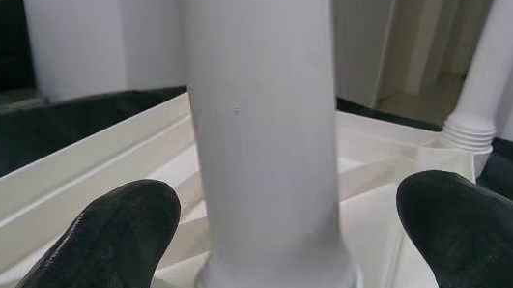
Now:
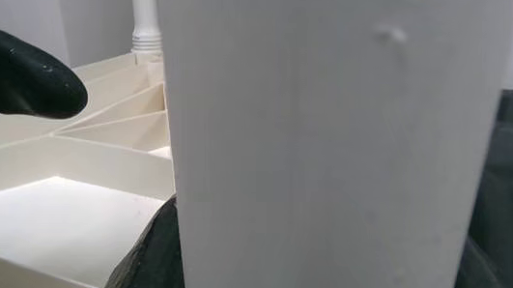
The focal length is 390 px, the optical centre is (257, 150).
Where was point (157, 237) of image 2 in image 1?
on the gripper
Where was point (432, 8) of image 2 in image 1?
out of view
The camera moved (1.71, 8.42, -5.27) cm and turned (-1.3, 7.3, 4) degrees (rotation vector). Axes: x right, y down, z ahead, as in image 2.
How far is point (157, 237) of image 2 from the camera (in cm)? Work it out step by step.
In image 1: it moves with the camera, so can't triangulate
Depth by eye ≈ 6.6 cm
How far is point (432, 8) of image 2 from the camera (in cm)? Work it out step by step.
In image 1: out of view, so can't triangulate
Depth by eye ≈ 4.6 cm
